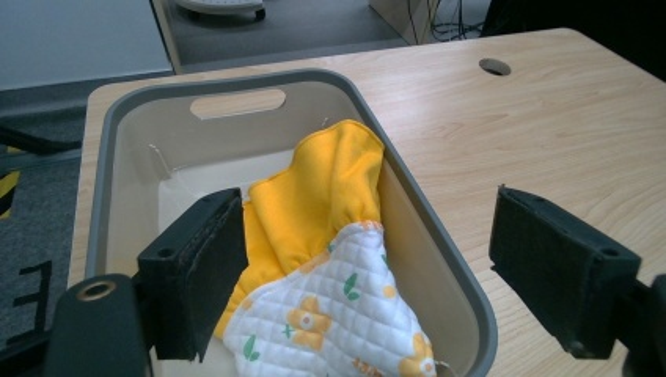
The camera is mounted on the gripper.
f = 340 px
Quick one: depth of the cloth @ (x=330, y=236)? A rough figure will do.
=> 21 cm
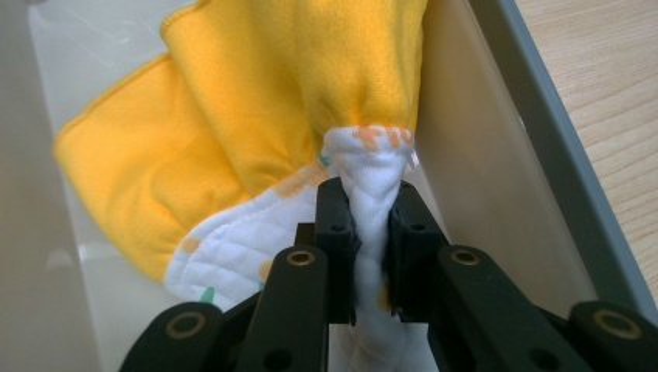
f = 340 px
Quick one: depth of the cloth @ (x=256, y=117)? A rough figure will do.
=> 11 cm
